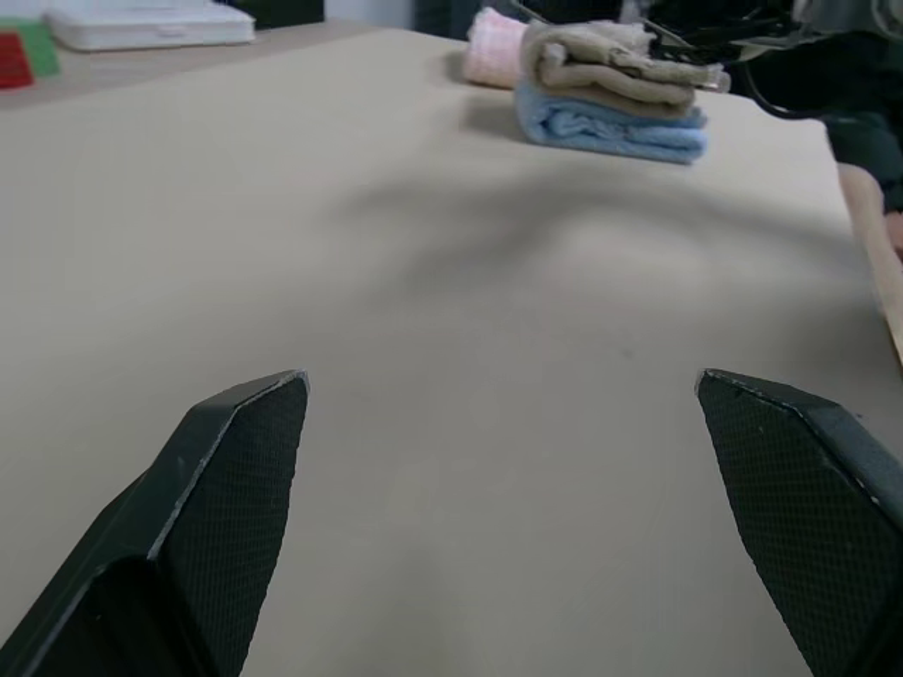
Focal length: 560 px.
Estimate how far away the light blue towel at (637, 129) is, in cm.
45.8
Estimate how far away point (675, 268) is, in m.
0.305
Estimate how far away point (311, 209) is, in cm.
31.4
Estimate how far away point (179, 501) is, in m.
0.060
